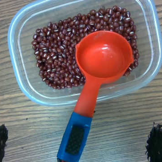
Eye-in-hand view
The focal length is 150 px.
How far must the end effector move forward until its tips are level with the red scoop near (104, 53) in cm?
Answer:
~11 cm.
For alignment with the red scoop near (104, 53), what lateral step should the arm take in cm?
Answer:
Right 3 cm.
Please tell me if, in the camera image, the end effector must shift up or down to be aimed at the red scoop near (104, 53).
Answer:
Up.
